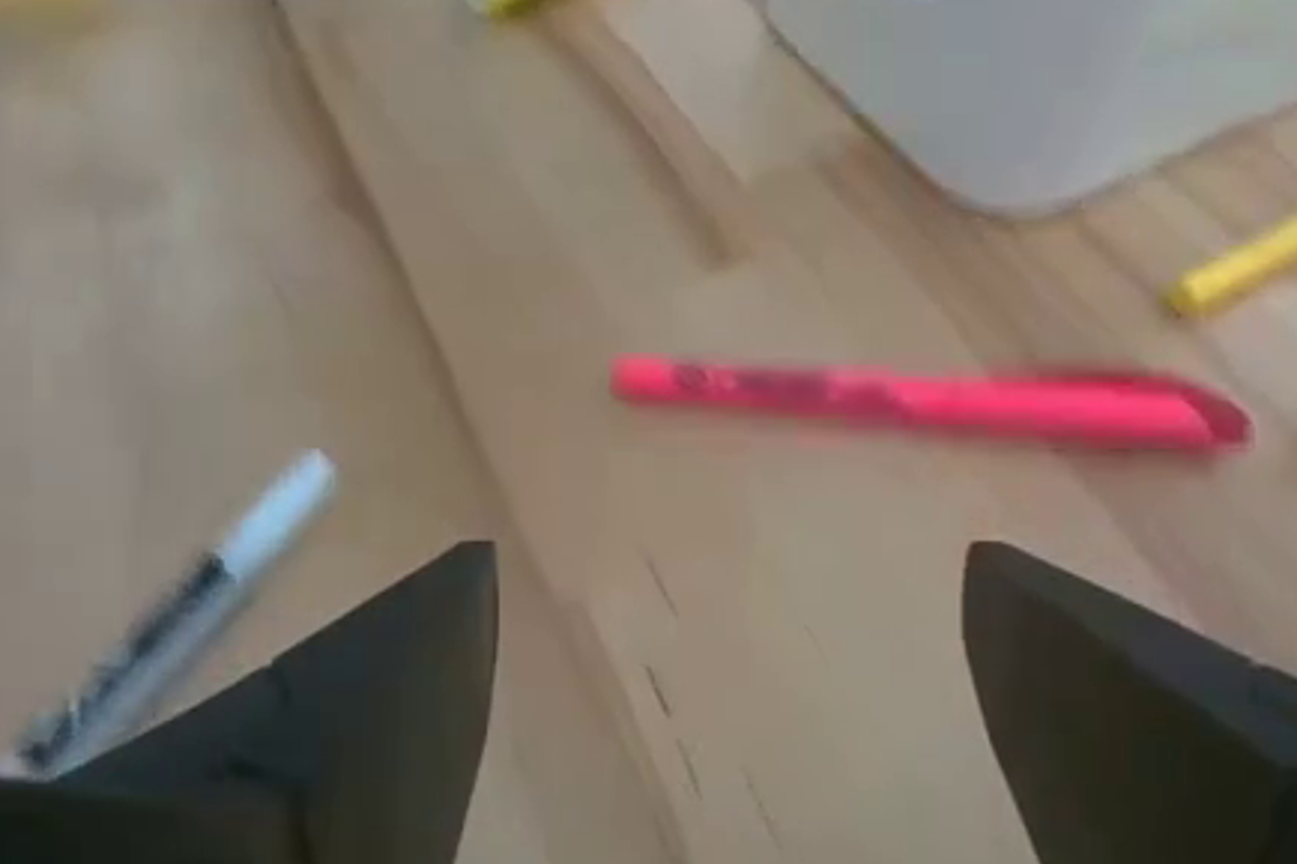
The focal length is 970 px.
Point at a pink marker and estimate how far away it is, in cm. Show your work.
Location: (1128, 411)
Endpoints: (613, 386), (1243, 415)
Size in pixels = √((1243 - 613)² + (415 - 386)²) = 631 px
Real size ≈ 13.6 cm
Depth = focal length · real size / size in pixels = 970 · 13.6 / 631 = 20.9 cm
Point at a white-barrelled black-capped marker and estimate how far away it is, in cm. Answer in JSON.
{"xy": [180, 626], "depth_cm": 19.1}
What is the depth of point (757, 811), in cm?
17.3
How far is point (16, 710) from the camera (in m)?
0.188
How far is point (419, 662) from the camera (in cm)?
7.8
